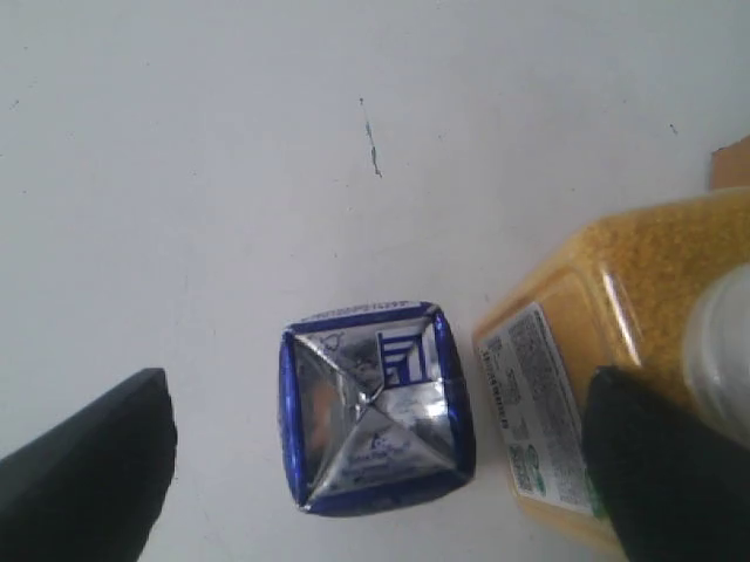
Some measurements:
Would swinging the camera right bring the yellow-filled bottle located at (x=586, y=353) closer to the middle of the image?
yes
If this photo were cropped to just its right half, would most of the yellow-filled bottle located at (x=586, y=353) survive the crop?
yes
